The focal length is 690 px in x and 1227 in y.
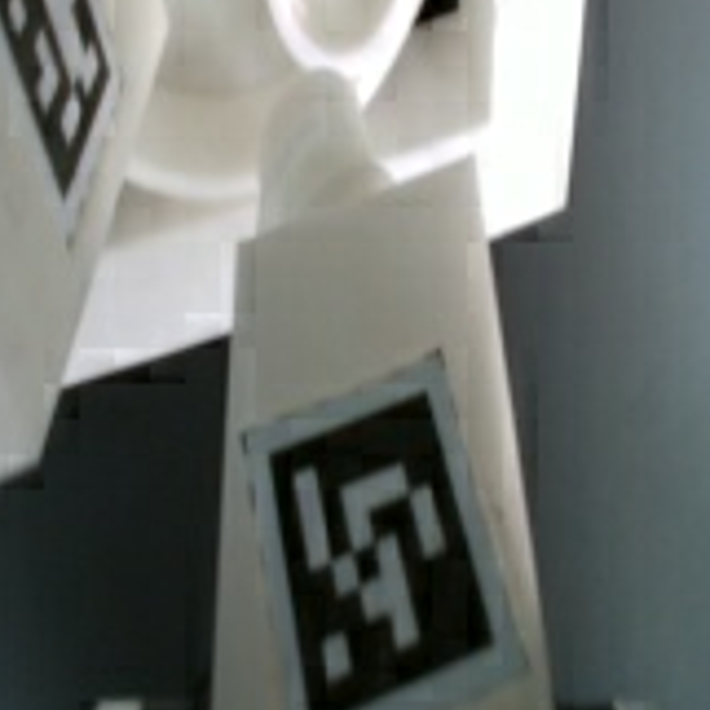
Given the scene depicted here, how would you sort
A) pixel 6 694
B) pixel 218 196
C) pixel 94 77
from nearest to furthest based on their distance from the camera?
pixel 94 77
pixel 218 196
pixel 6 694

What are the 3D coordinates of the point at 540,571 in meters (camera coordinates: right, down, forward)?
(0.074, 0.049, 0.282)

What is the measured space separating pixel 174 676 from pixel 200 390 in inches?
3.53

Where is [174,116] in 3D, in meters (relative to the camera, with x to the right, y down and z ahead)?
(-0.042, -0.031, 0.161)

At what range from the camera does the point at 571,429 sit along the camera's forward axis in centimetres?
25.2

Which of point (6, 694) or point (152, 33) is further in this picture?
point (6, 694)

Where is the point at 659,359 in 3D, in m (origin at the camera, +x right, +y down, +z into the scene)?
(0.105, 0.001, 0.245)

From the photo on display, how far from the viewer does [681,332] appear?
9.50 inches

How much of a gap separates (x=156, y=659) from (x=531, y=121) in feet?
0.607

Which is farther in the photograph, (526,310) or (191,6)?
(526,310)

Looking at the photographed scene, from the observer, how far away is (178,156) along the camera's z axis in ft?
0.510

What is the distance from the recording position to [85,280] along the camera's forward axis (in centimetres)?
10.7

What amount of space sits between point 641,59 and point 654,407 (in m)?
0.085

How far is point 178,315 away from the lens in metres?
0.168

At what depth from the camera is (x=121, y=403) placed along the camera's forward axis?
0.215 metres

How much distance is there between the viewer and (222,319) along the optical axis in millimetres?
171

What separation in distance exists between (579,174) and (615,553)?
11.4 centimetres

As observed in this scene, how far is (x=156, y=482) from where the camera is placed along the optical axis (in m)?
0.230

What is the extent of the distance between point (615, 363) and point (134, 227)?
0.163 metres

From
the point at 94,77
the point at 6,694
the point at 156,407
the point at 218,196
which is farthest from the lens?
the point at 6,694

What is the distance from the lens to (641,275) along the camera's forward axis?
22.8 cm

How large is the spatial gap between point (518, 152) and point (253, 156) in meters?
0.062

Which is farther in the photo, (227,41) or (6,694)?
(6,694)
